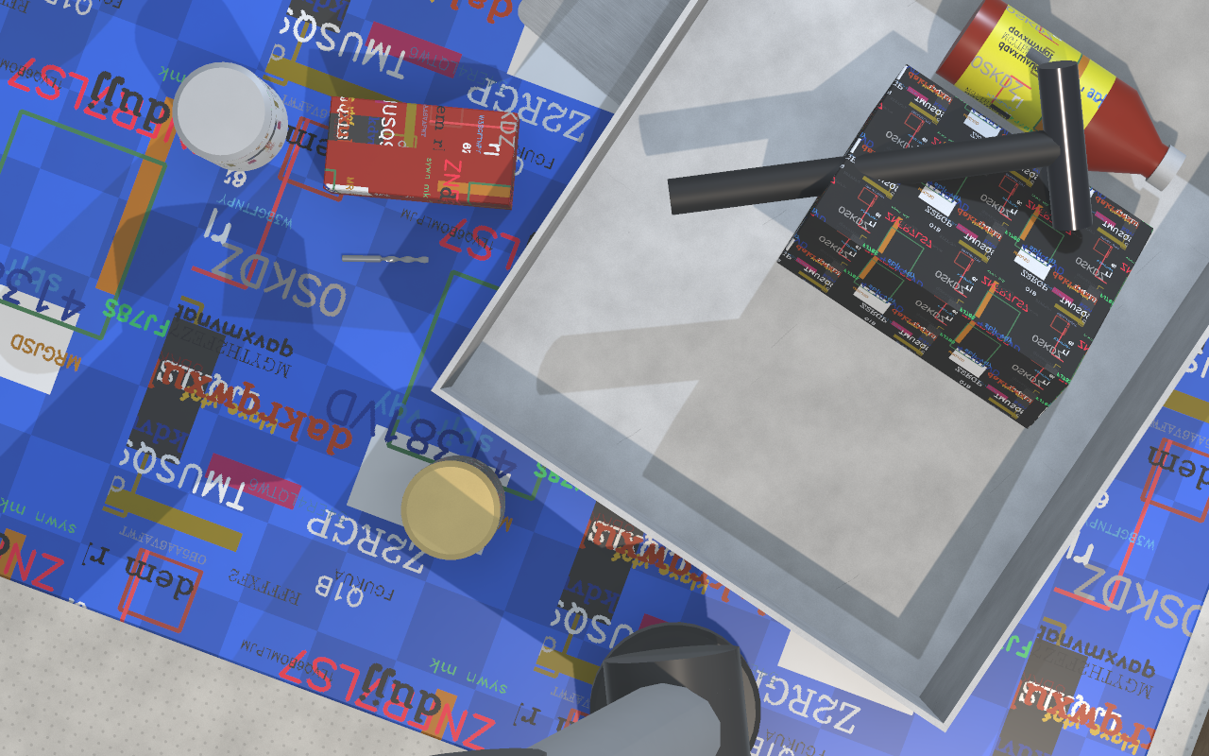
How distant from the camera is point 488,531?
219.5cm

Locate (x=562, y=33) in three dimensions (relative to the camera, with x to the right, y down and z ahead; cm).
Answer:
(-2.9, -24.0, 231.4)

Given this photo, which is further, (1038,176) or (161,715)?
(161,715)

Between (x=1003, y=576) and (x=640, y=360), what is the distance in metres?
0.293

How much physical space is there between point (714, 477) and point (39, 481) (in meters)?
0.472

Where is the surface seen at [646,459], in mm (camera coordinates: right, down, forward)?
(29, 57, 2313)

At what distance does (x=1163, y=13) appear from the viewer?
91.01 inches

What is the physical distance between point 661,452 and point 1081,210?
33.9cm

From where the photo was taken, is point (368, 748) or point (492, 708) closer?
point (492, 708)

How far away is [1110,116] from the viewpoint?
224.6 cm

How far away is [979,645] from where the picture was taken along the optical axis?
2209 mm

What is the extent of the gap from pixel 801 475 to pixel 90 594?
1.653 ft

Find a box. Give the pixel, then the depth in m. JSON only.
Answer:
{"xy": [965, 257], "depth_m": 2.196}

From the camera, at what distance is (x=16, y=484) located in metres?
2.317

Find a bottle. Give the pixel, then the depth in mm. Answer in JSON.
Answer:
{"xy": [1013, 93], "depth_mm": 2252}

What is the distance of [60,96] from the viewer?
2315 millimetres

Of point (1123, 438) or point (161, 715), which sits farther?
point (161, 715)

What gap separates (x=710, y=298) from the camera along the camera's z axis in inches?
91.06

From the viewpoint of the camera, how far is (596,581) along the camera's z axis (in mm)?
2317
